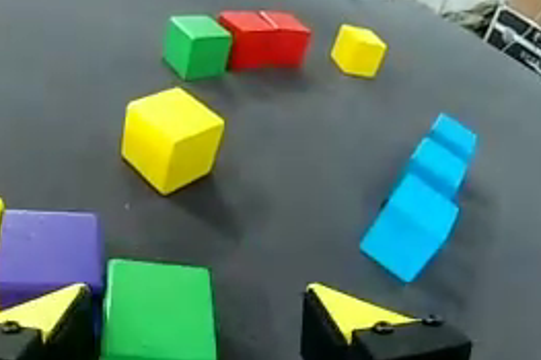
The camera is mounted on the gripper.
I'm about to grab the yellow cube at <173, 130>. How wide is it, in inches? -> 1.8 in
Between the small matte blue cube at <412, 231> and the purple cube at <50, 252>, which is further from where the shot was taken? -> The small matte blue cube
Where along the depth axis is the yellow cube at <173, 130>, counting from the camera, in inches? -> 6.8 in
